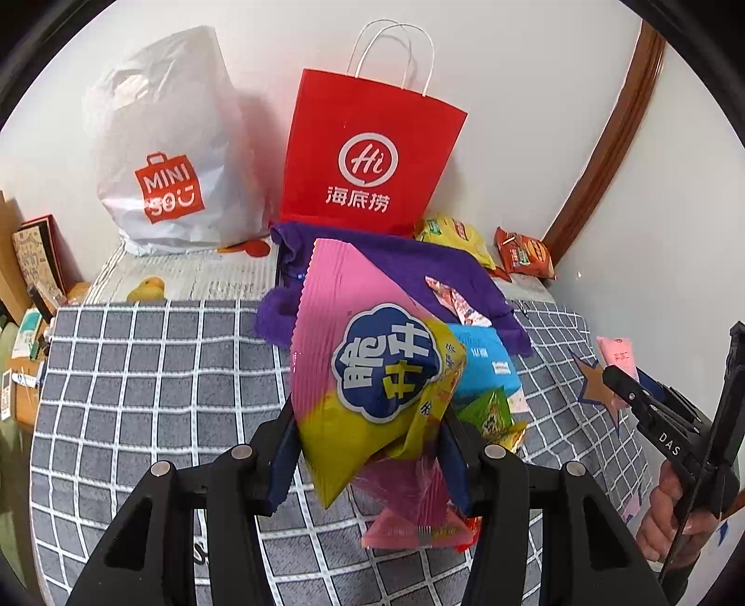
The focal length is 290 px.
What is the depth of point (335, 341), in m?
0.09
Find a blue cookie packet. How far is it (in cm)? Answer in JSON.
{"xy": [490, 369], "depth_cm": 26.9}
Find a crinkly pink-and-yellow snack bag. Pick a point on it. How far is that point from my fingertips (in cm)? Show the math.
Where the fingertips would meet: at (366, 398), depth ≈ 13.1 cm
Crinkly pink-and-yellow snack bag: at (376, 367), depth ≈ 8.9 cm
Forward = object depth − fingertip depth = 8.9 − 13.1 = -4.2 cm
Right of the fingertips ≈ 0.3 cm
Down from the fingertips ≈ -2.1 cm
Total distance = √(forward² + right² + down²) = √((-4.2)² + 0.3² + (-2.1)²) = 4.7 cm
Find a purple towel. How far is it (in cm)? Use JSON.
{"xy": [404, 259], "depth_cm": 46.4}
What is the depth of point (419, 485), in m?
0.10
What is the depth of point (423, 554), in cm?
17.7
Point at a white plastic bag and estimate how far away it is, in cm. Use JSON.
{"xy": [164, 123], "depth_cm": 19.5}
